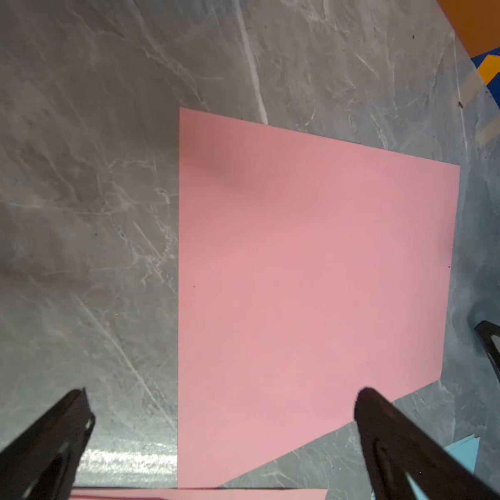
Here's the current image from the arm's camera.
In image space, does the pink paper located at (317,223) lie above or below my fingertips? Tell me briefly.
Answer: The pink paper located at (317,223) appears above the fingertips in the photo.
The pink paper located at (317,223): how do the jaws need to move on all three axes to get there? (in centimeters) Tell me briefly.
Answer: 6.6 centimetres to the right, 1.2 centimetres up and 12.0 centimetres forward to get there.
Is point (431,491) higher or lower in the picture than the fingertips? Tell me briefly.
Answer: Point (431,491) is lower in the picture.
